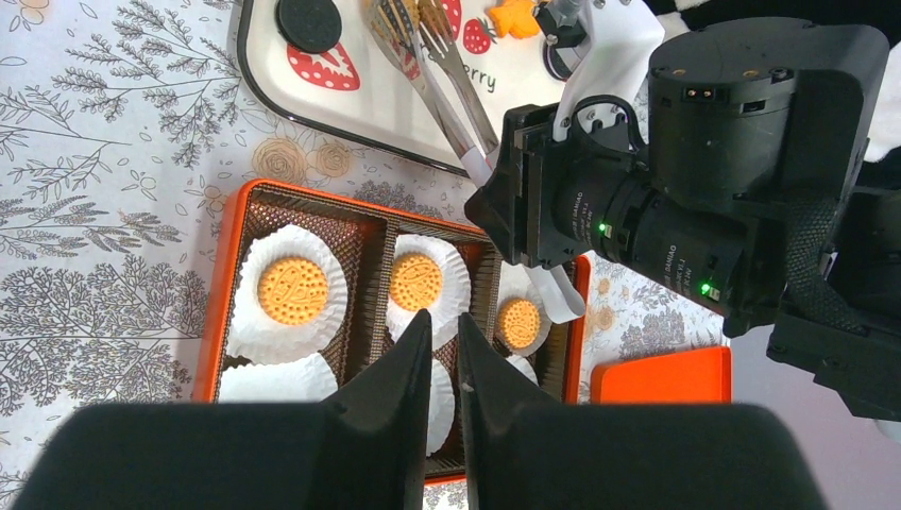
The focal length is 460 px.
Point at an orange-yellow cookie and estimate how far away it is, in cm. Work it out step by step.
Location: (291, 290)
Edge pixels: (258, 291), (328, 291)
Span in pixels = 328 − 258 = 70 px
Actual span ≈ 4.9 cm
Depth = focal length × actual span / span in pixels = 460 × 4.9 / 70 = 32.2 cm
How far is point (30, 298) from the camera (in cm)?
25.6
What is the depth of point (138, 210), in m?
0.285
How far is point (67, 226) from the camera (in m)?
0.266
